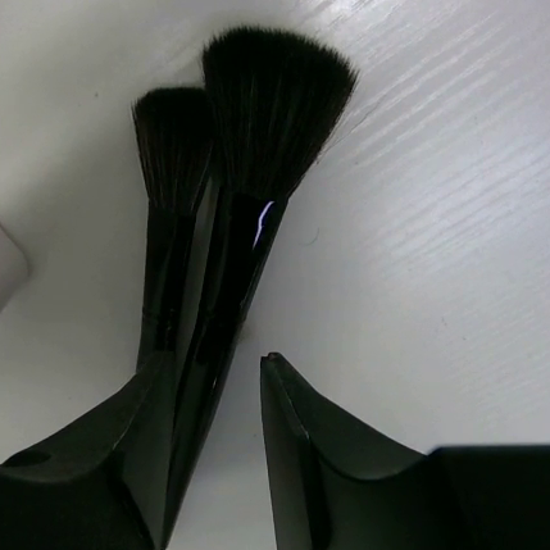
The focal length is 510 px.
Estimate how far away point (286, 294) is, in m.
0.156
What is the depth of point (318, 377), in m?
0.169
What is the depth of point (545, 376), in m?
0.165
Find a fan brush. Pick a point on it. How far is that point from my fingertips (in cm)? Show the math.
Where the fingertips would meet: at (216, 359), depth: about 14.9 cm
Fan brush: at (172, 118), depth: about 12.8 cm
Forward = object depth - fingertip depth = 12.8 - 14.9 = -2.1 cm
Right of the fingertips: about -1.1 cm
Down from the fingertips: about -6.4 cm
Straight-line distance = sqrt(forward^2 + right^2 + down^2) = sqrt((-2.1)^2 + (-1.1)^2 + (-6.4)^2) = 6.8 cm
